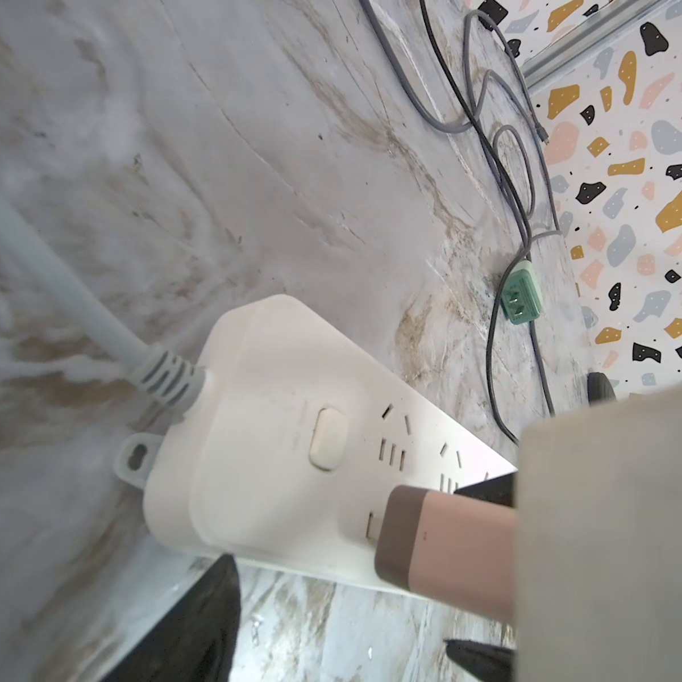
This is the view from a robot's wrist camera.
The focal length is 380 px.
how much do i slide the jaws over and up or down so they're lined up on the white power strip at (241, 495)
3.5 cm left / 1.7 cm up
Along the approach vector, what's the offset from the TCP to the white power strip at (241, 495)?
0.6 cm
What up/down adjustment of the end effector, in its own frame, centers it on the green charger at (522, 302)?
2.2 cm down
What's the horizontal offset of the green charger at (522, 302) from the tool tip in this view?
11.7 cm right
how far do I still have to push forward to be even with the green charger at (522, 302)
24.8 cm
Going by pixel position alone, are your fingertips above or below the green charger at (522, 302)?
below
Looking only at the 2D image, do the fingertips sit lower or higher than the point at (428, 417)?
lower
